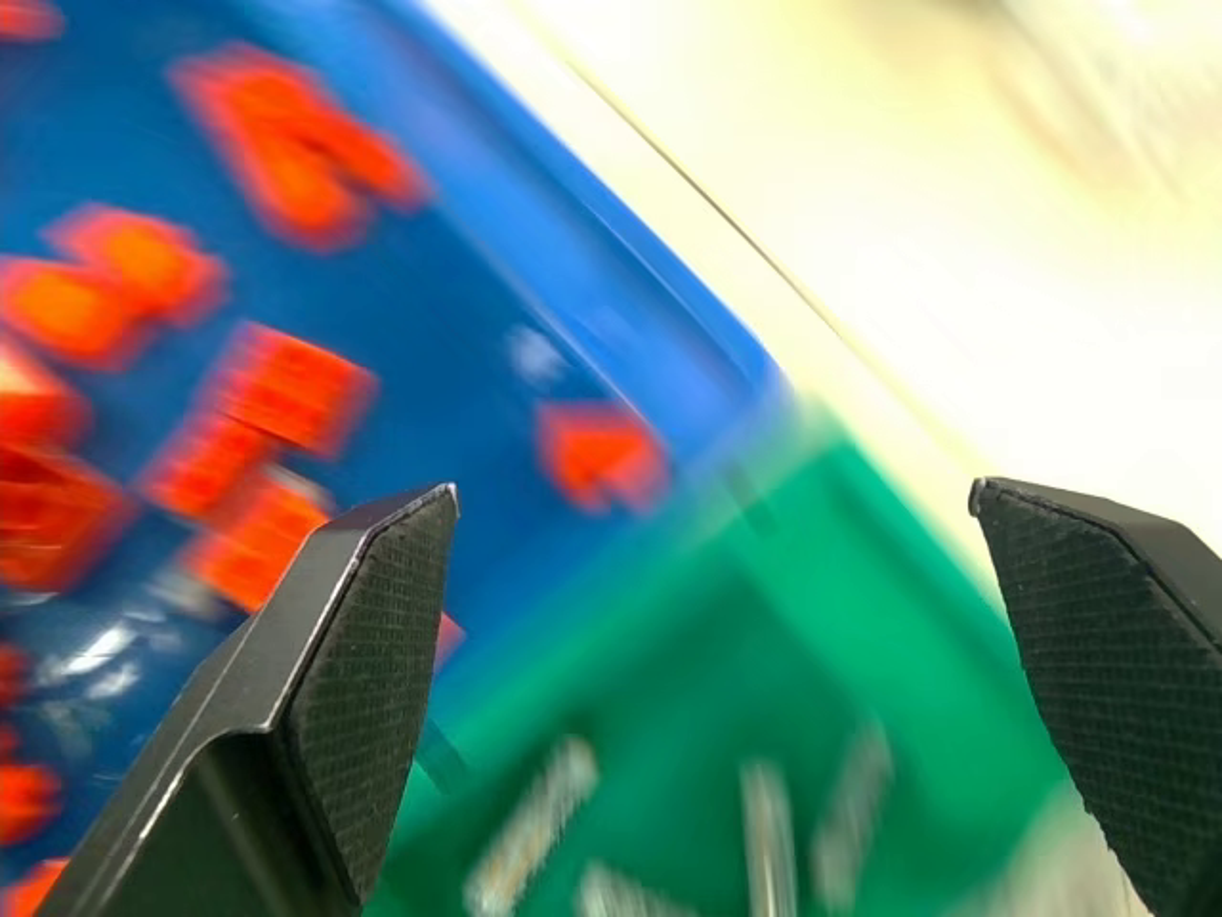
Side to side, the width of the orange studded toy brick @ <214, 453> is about 0.030 meters.
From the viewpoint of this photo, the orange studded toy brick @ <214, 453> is 0.215 meters away.
